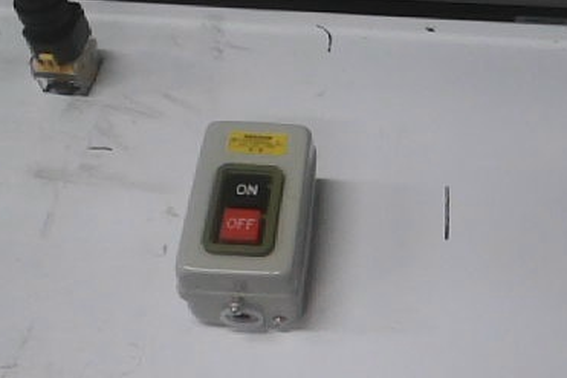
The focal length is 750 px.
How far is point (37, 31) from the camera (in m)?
0.43
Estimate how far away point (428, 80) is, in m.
0.48
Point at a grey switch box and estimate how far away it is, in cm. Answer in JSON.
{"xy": [243, 253], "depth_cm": 34.3}
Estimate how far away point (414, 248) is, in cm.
41.2
